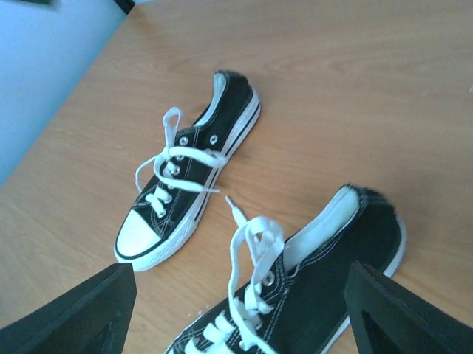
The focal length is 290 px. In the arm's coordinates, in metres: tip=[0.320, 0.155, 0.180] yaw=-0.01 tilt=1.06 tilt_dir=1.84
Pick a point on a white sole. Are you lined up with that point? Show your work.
White sole: pixel (395, 263)
Spot straight below the gripper: (327, 319)
Error right in the image ~ 0.051 m
Error up in the image ~ 0.036 m
Image right, in the arm's axes = (cos(yaw), sin(yaw)) = (cos(-0.01), sin(-0.01)) = (1.000, -0.010)
Image up, in the arm's axes = (-sin(yaw), cos(yaw)) = (0.010, 1.000)
Move = error right * image right + error up * image up = 0.051 * (1.000, -0.010) + 0.036 * (0.010, 1.000) = (0.051, 0.035) m
Goal = tip + move = (0.320, 0.155) + (0.051, 0.035) = (0.371, 0.190) m
Distance to move = sqrt(0.051**2 + 0.035**2) = 0.062 m
Lined up (within 0.02 m)? 0.062 >= 0.02, so no
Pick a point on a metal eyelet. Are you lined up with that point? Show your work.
Metal eyelet: pixel (268, 280)
Spot straight below the gripper: (327, 319)
Error right in the image ~ -0.032 m
Error up in the image ~ 0.023 m
Image right, in the arm's axes = (cos(yaw), sin(yaw)) = (cos(-0.01), sin(-0.01)) = (1.000, -0.010)
Image up, in the arm's axes = (-sin(yaw), cos(yaw)) = (0.010, 1.000)
Move = error right * image right + error up * image up = -0.032 * (1.000, -0.010) + 0.023 * (0.010, 1.000) = (-0.032, 0.023) m
Goal = tip + move = (0.320, 0.155) + (-0.032, 0.023) = (0.288, 0.178) m
Distance to move = sqrt((-0.032)**2 + 0.023**2) = 0.039 m
Lined up (within 0.02 m)? 0.039 >= 0.02, so no
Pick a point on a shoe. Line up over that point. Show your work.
Shoe: pixel (165, 214)
Spot straight below the gripper: (327, 319)
Error right in the image ~ -0.154 m
Error up in the image ~ 0.104 m
Image right, in the arm's axes = (cos(yaw), sin(yaw)) = (cos(-0.01), sin(-0.01)) = (1.000, -0.010)
Image up, in the arm's axes = (-sin(yaw), cos(yaw)) = (0.010, 1.000)
Move = error right * image right + error up * image up = -0.154 * (1.000, -0.010) + 0.104 * (0.010, 1.000) = (-0.153, 0.106) m
Goal = tip + move = (0.320, 0.155) + (-0.153, 0.106) = (0.167, 0.261) m
Distance to move = sqrt((-0.153)**2 + 0.106**2) = 0.186 m
Lined up to begin with (within 0.02 m)? 0.186 >= 0.02, so no
